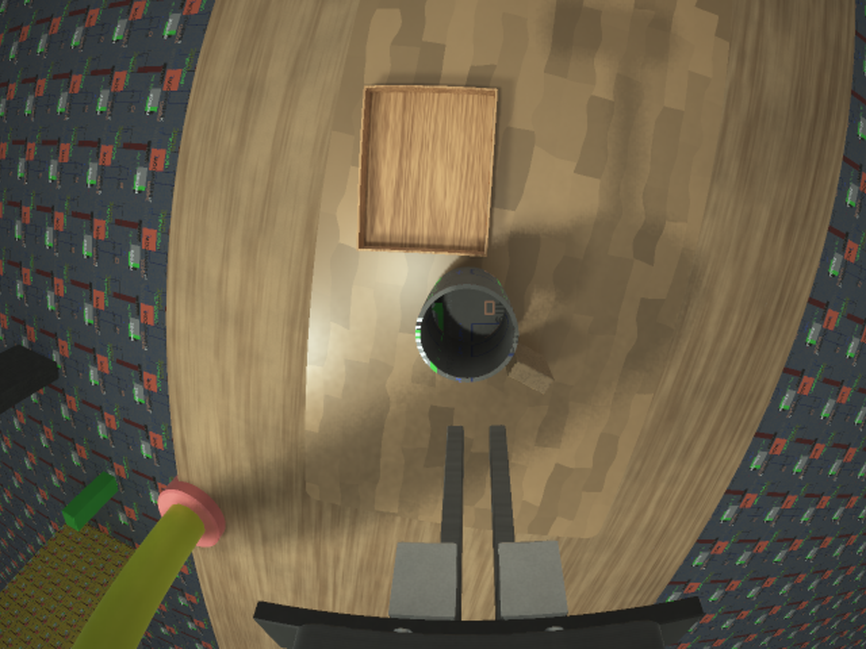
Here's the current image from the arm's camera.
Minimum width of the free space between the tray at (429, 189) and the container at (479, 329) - 1.1 cm
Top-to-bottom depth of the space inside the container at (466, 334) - 7.2 cm
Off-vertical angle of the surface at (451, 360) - 1°
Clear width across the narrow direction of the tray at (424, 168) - 9.6 cm
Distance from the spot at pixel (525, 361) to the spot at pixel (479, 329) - 5.3 cm
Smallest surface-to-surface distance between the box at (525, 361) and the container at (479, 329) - 1.2 cm
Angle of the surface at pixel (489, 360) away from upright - 1°
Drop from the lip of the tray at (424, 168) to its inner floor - 1.8 cm
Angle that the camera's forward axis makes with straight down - 18°
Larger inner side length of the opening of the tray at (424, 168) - 12.4 cm
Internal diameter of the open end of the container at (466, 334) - 6.1 cm
